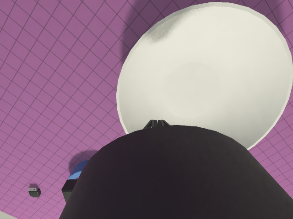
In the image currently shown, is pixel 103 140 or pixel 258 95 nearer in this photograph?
pixel 258 95

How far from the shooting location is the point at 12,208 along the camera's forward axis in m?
0.310

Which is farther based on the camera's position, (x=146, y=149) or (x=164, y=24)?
(x=164, y=24)

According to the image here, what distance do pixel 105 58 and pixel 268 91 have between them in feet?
0.646

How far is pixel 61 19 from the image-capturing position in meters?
0.171

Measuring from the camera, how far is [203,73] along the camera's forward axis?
0.191 m

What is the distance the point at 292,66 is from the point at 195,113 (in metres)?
0.111

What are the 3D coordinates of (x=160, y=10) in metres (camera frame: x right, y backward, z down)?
(0.015, -0.167, -0.110)

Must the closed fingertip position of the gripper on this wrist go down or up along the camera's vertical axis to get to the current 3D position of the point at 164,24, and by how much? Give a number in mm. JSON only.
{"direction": "up", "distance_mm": 87}

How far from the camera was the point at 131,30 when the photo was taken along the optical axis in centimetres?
17.5

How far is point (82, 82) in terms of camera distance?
0.657ft

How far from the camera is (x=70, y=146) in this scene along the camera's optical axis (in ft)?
0.801

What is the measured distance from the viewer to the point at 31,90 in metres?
0.205

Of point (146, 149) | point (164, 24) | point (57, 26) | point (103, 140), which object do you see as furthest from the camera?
point (103, 140)

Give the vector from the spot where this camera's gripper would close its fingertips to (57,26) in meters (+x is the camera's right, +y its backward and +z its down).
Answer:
(-0.111, -0.051, -0.107)

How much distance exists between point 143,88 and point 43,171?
240 millimetres

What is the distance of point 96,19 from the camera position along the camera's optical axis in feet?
0.559

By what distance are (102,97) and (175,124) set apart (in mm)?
111

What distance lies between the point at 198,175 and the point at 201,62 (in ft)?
0.593

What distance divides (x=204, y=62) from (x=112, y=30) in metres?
0.116

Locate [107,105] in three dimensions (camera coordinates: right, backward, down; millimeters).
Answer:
(-56, -214, -6)

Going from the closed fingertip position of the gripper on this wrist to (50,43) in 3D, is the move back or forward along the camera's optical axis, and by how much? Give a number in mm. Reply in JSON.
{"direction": "forward", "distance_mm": 58}

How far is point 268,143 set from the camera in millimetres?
240

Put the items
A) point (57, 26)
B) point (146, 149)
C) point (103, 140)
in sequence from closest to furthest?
point (146, 149), point (57, 26), point (103, 140)

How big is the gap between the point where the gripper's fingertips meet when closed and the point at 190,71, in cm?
10.1

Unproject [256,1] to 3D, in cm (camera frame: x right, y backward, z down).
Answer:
(11.9, -16.3, -11.8)

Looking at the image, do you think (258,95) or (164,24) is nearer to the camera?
(164,24)
